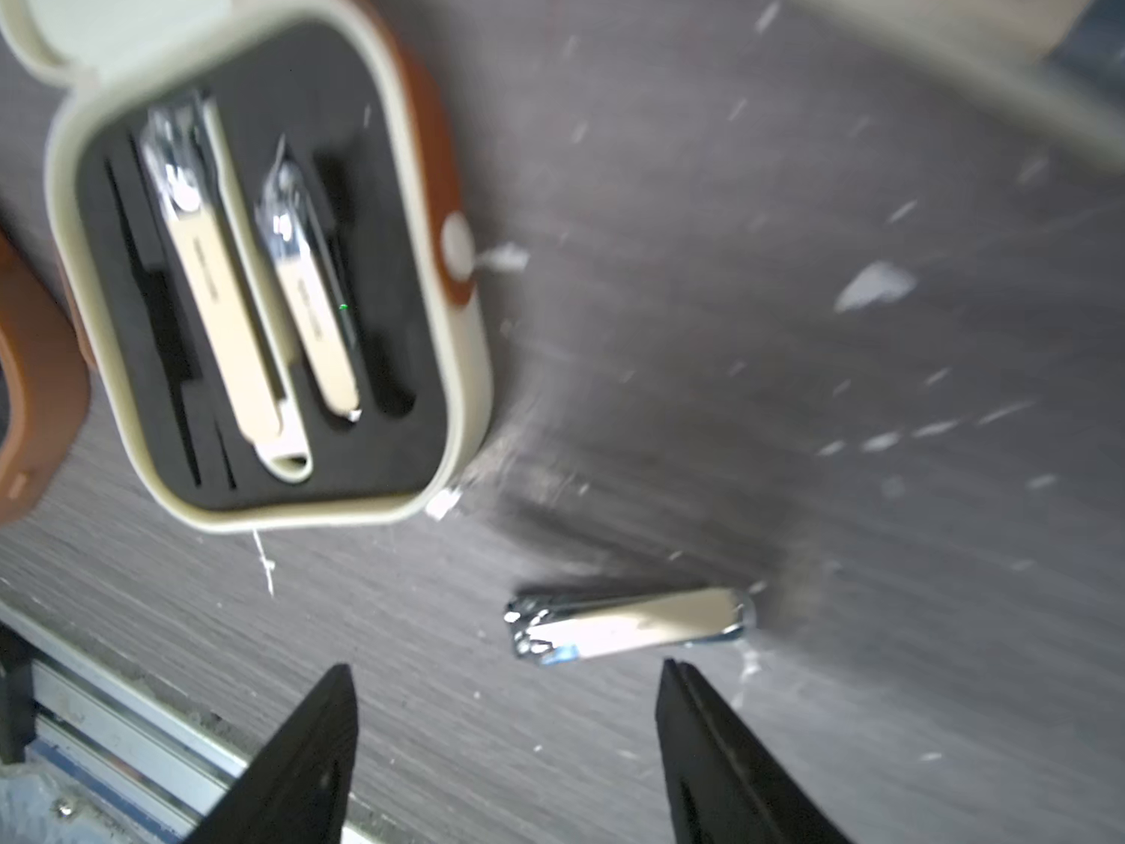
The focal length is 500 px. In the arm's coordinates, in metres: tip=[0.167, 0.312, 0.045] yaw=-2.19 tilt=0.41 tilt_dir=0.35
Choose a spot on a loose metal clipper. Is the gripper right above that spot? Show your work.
Loose metal clipper: pixel (628, 635)
Spot straight below the gripper: (579, 579)
Offset right in the image ~ 0.013 m
Offset up in the image ~ -0.010 m
Image right, in the arm's axes = (cos(yaw), sin(yaw)) = (cos(-2.19), sin(-2.19)) = (-0.580, -0.814)
Image up, in the arm's axes = (-sin(yaw), cos(yaw)) = (0.814, -0.580)
Move = offset right * image right + offset up * image up = 0.013 * (-0.580, -0.814) + (-0.010) * (0.814, -0.580) = (-0.016, -0.005) m
New position = tip + move = (0.167, 0.312) + (-0.016, -0.005) = (0.151, 0.307) m
Length of the move = sqrt((-0.016)**2 + (-0.005)**2) = 0.017 m
Lined up (within 0.02 m)? 0.017 < 0.02, so yes
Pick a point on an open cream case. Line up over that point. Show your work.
Open cream case: pixel (261, 273)
Spot straight below the gripper: (579, 579)
Offset right in the image ~ -0.076 m
Offset up in the image ~ 0.070 m
Image right, in the arm's axes = (cos(yaw), sin(yaw)) = (cos(-2.19), sin(-2.19)) = (-0.580, -0.814)
Image up, in the arm's axes = (-sin(yaw), cos(yaw)) = (0.814, -0.580)
Move = offset right * image right + offset up * image up = -0.076 * (-0.580, -0.814) + 0.070 * (0.814, -0.580) = (0.101, 0.021) m
New position = tip + move = (0.167, 0.312) + (0.101, 0.021) = (0.268, 0.333) m
Length of the move = sqrt(0.101**2 + 0.021**2) = 0.103 m
Lined up before the move (within 0.02 m)? 0.103 >= 0.02, so no
